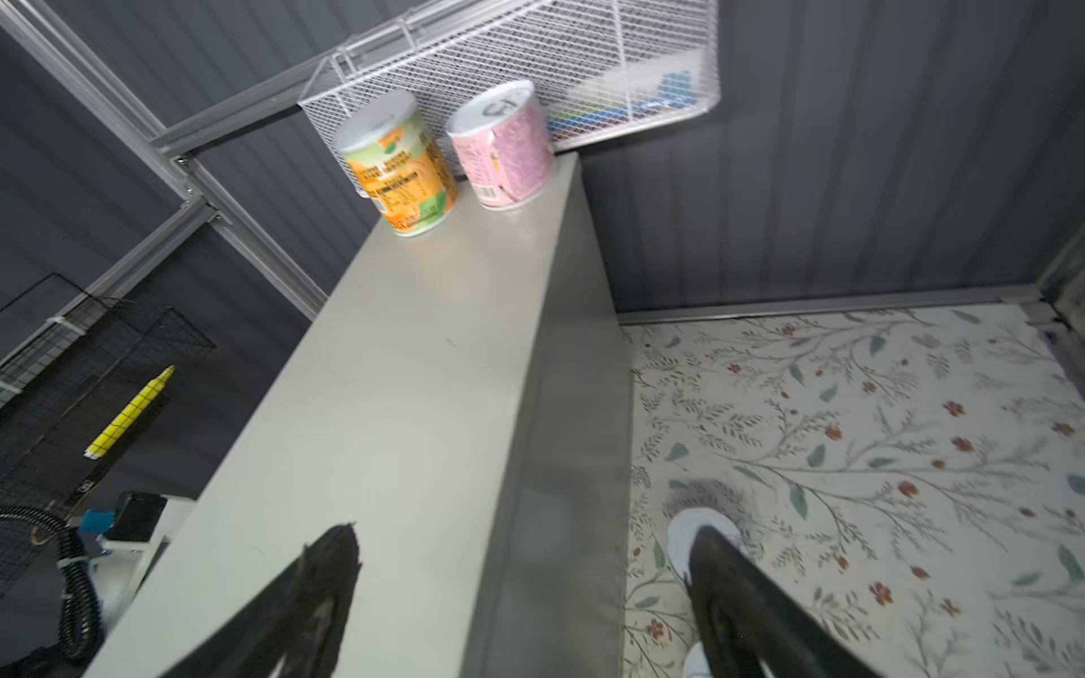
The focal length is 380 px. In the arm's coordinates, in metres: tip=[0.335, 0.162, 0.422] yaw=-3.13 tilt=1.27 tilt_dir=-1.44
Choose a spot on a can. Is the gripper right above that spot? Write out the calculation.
Can: at (386, 144)
Where the gripper would land: (579, 603)
Error right in the picture ≈ -0.100 m
Error up in the picture ≈ 0.275 m
Picture right, in the arm's axes = (cos(yaw), sin(yaw)) = (cos(-3.13), sin(-3.13)) = (-1.000, -0.012)
Picture up, in the arm's axes = (-sin(yaw), cos(yaw)) = (0.012, -1.000)
Move = error right * picture right + error up * picture up = -0.100 * (-1.000, -0.012) + 0.275 * (0.012, -1.000) = (0.103, -0.274) m
Target = tip + move = (0.335, 0.162) + (0.103, -0.274) = (0.438, -0.112) m
Distance to move = sqrt(0.103^2 + (-0.274)^2) = 0.293 m
Lined up (within 0.02 m)? 0.293 >= 0.02, so no
